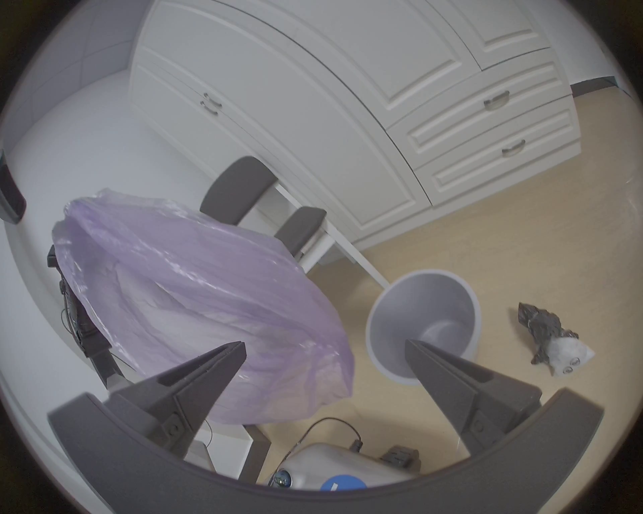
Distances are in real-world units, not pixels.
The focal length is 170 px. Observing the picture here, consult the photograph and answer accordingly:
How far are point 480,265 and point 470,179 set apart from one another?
1.101 feet

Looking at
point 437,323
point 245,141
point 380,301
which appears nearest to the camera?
point 380,301

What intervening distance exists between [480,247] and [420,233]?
0.285 m

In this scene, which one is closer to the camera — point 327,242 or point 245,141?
point 327,242

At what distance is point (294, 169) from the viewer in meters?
0.700

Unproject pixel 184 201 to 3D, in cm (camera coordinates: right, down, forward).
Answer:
(-86.0, -35.2, 88.7)

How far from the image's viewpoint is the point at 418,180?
0.588 meters

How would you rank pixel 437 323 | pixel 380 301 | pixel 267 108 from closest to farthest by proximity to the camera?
pixel 380 301
pixel 437 323
pixel 267 108

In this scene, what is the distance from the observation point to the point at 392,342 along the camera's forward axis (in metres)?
0.381

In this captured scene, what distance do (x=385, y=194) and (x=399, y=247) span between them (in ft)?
0.852

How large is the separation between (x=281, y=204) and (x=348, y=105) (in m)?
0.556

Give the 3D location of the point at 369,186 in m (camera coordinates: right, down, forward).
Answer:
(0.198, -0.293, 0.673)

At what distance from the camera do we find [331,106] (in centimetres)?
47.3

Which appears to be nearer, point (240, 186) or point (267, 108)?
point (267, 108)

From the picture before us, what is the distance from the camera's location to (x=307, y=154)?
634mm

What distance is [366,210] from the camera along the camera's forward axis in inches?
30.28

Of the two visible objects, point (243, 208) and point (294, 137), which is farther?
point (243, 208)

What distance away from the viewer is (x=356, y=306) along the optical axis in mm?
755

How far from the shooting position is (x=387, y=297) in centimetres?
38.6

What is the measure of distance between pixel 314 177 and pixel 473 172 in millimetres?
637

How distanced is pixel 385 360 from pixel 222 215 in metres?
0.790

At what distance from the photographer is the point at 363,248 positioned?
976 mm

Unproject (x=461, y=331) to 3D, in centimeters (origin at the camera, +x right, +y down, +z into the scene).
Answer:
(37.2, 19.5, 36.2)
